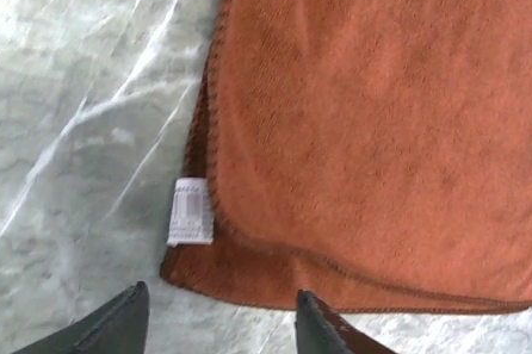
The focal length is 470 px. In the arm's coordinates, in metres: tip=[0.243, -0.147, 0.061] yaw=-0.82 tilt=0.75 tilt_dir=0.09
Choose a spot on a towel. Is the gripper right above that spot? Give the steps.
Towel: pixel (403, 115)
Where the gripper would land: (166, 254)
Error right in the picture ≈ 0.117 m
Error up in the picture ≈ 0.054 m
Picture right, in the arm's axes = (cos(yaw), sin(yaw)) = (cos(-0.82), sin(-0.82)) = (0.682, -0.731)
Picture up, in the arm's axes = (-sin(yaw), cos(yaw)) = (0.731, 0.682)
Move = error right × picture right + error up × picture up = 0.117 × (0.682, -0.731) + 0.054 × (0.731, 0.682) = (0.119, -0.049) m
Goal = tip + move = (0.243, -0.147) + (0.119, -0.049) = (0.362, -0.196) m
Length of the move = √(0.119² + (-0.049)²) = 0.129 m
Lined up (within 0.02 m)? 0.129 ≥ 0.02, so no
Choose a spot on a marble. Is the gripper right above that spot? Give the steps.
Marble: pixel (30, 79)
Where the gripper would land: (166, 254)
Error right in the picture ≈ -0.043 m
Error up in the picture ≈ 0.066 m
Picture right, in the arm's axes = (cos(yaw), sin(yaw)) = (cos(-0.82), sin(-0.82)) = (0.682, -0.731)
Picture up, in the arm's axes = (-sin(yaw), cos(yaw)) = (0.731, 0.682)
Move = error right × picture right + error up × picture up = -0.043 × (0.682, -0.731) + 0.066 × (0.731, 0.682) = (0.019, 0.076) m
Goal = tip + move = (0.243, -0.147) + (0.019, 0.076) = (0.262, -0.071) m
Length of the move = √(0.019² + 0.076²) = 0.078 m
Lined up (within 0.02 m)? 0.078 ≥ 0.02, so no
